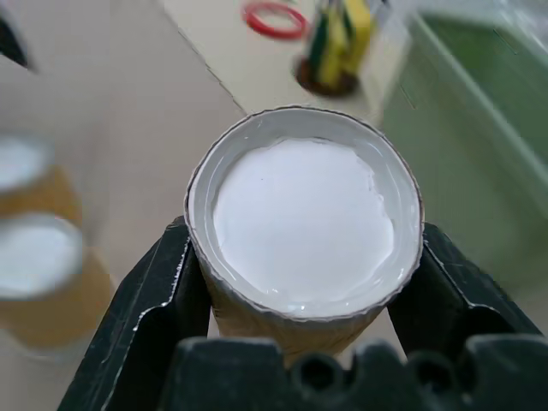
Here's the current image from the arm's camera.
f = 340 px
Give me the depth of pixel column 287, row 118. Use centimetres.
8.3 centimetres
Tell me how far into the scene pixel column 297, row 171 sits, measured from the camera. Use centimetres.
8.1 centimetres
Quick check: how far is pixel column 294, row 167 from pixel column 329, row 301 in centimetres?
3.3 centimetres
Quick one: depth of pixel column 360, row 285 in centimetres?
6.8 centimetres
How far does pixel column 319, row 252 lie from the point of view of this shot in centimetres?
7.3 centimetres
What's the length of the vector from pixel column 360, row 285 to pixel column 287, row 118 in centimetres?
4.3 centimetres
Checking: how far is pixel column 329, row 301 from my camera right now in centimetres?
6.5 centimetres
